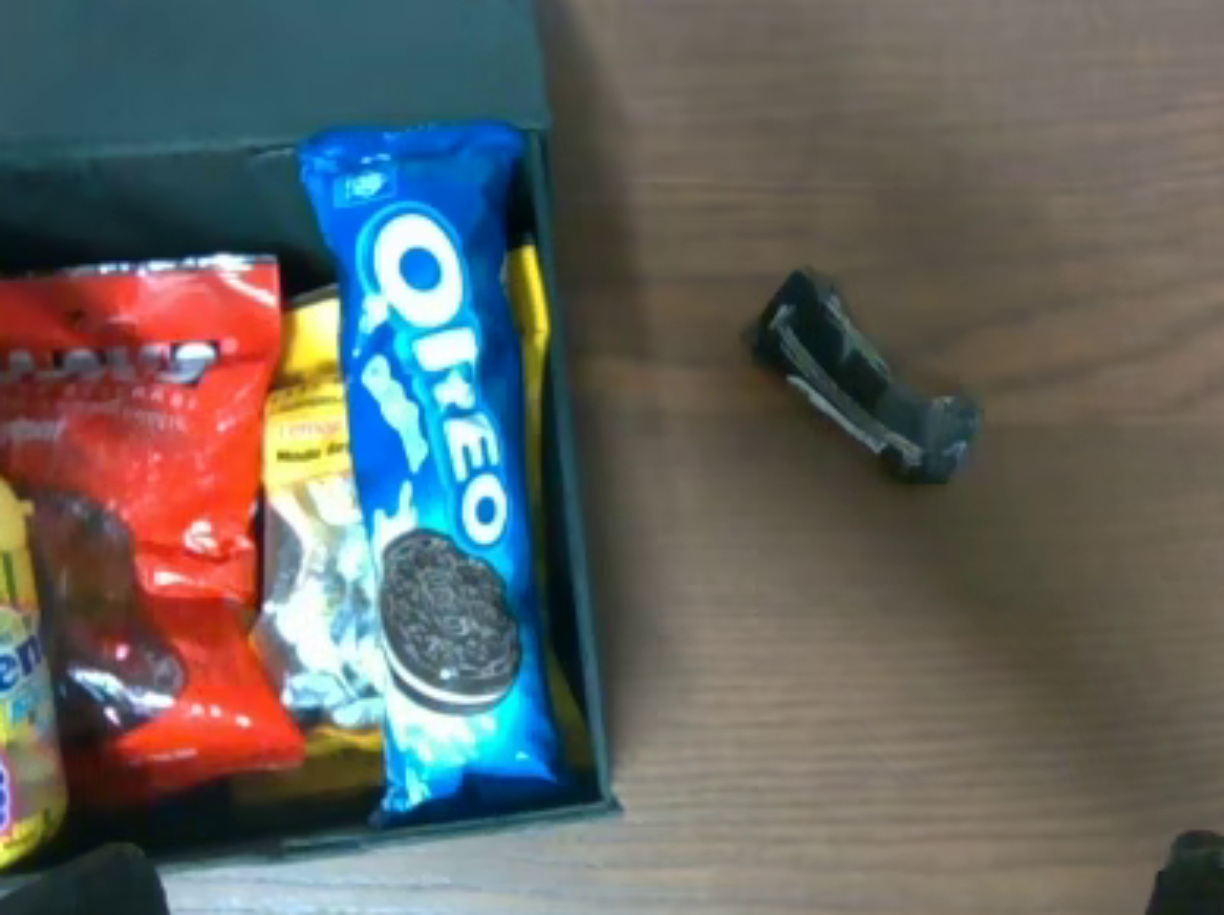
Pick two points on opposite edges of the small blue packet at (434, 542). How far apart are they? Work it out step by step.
Physical size ≈ 17.3 cm
Opposite edges: (409, 132), (451, 816)
Apparent size = √((451 - 409)² + (816 - 132)²) = 685 px
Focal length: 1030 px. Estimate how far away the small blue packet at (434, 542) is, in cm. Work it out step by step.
Distance = focal length · physical size / apparent size = 1030 · 17.3 / 685 = 26.0 cm
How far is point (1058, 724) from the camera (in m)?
0.338
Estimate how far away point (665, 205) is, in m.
0.360
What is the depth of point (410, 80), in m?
0.279
